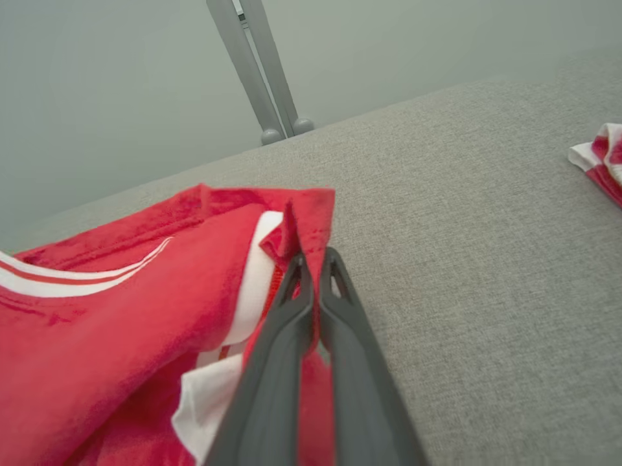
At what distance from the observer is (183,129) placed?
23.27 inches

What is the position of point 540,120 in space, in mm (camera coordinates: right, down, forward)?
(173, -85, 239)

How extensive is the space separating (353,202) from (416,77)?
457 millimetres

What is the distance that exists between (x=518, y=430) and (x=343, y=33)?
1.827ft

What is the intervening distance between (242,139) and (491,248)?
21.16 inches

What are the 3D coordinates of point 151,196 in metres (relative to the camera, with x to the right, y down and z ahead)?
(-0.164, -0.037, 0.323)

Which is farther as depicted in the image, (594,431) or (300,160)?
(300,160)

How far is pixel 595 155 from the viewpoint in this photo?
18.7 cm

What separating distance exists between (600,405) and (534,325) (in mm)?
36

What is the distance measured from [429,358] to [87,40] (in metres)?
0.624

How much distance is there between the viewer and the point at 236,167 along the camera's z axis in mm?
322

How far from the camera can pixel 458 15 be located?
50.3 cm

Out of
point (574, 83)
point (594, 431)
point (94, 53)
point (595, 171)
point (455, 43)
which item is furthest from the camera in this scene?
point (455, 43)

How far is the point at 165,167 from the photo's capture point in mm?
644

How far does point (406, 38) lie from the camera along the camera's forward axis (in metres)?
0.522

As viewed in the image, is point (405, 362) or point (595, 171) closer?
point (405, 362)

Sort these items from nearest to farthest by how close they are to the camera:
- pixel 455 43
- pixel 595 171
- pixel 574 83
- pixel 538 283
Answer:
pixel 538 283
pixel 595 171
pixel 574 83
pixel 455 43

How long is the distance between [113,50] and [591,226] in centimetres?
62.7

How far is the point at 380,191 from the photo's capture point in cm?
22.9

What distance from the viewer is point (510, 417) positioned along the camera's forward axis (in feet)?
0.416

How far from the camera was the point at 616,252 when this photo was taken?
157mm

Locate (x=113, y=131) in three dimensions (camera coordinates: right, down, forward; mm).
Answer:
(-367, -188, 577)

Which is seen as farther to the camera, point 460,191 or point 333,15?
point 333,15
